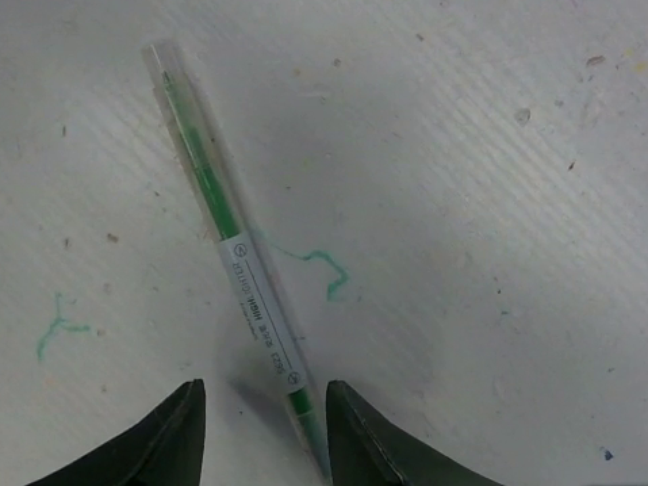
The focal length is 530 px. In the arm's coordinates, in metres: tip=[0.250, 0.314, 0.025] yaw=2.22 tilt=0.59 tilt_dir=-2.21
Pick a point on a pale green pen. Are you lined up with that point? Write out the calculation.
Pale green pen: pixel (179, 103)
Where the gripper would land: (271, 350)
Offset right in the picture: about -0.026 m
Offset up in the picture: about 0.070 m
Picture right, in the arm's axes = (cos(yaw), sin(yaw)) = (cos(2.22), sin(2.22)) = (-0.605, 0.797)
Picture up, in the arm's axes = (-sin(yaw), cos(yaw)) = (-0.797, -0.605)
Move = offset right * picture right + offset up * picture up = -0.026 * (-0.605, 0.797) + 0.070 * (-0.797, -0.605) = (-0.040, -0.063) m
Goal = tip + move = (0.250, 0.314) + (-0.040, -0.063) = (0.210, 0.251) m
Length of the move = sqrt((-0.040)^2 + (-0.063)^2) = 0.075 m
Lined up (within 0.02 m)? 0.075 >= 0.02, so no
